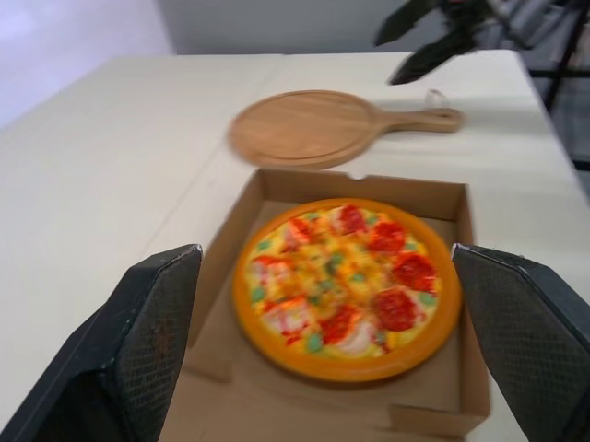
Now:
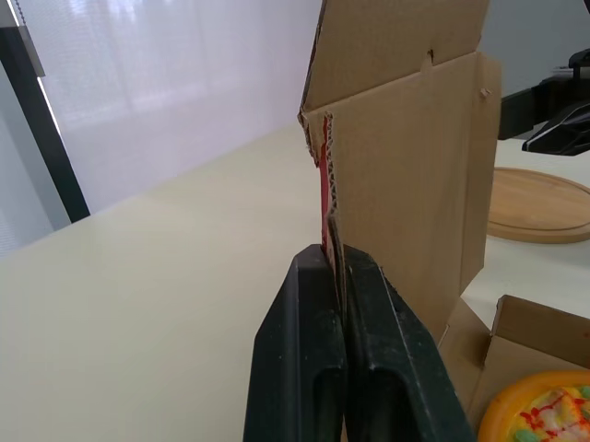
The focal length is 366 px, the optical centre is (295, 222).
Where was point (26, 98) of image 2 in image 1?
out of view
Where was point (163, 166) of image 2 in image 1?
out of view
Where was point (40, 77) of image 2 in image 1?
out of view
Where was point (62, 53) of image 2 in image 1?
out of view
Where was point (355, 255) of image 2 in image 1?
on the gripper
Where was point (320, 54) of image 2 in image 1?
moved
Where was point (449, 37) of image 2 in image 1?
out of view
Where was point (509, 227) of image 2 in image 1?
[287, 160]
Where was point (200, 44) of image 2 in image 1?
out of view
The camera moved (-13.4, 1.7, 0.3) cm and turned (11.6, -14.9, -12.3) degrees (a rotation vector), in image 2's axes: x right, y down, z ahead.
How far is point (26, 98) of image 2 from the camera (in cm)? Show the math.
Same point in image 1: out of view, so can't triangulate
Depth by eye: about 55.5 cm
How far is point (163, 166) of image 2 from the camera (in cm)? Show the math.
Same point in image 1: out of view, so can't triangulate
Depth by eye: about 74.9 cm
